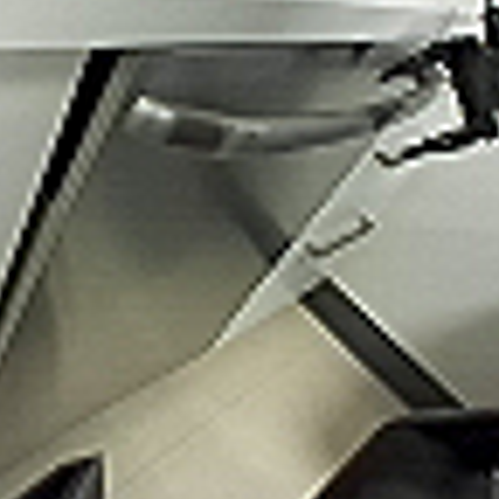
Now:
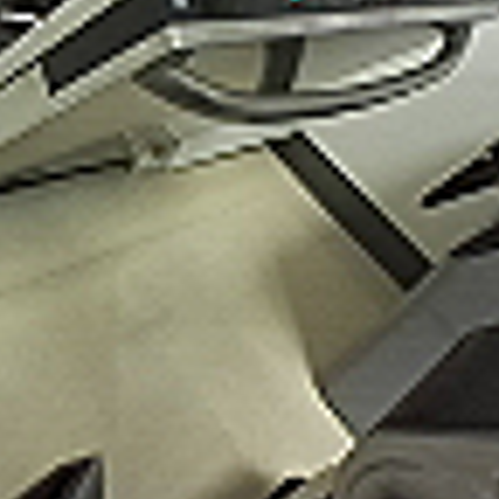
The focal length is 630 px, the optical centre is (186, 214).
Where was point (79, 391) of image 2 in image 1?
hidden
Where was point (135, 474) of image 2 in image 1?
out of view
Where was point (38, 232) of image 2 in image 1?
hidden
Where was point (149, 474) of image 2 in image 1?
out of view
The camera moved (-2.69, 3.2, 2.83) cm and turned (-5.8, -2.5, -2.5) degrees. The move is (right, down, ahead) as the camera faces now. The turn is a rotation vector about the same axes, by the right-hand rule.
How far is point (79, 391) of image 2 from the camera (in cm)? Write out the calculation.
Match in image 1: hidden, so can't triangulate
Depth ≈ 103.8 cm
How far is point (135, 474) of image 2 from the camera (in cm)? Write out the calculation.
Match in image 1: out of view, so can't triangulate
Depth ≈ 98.6 cm
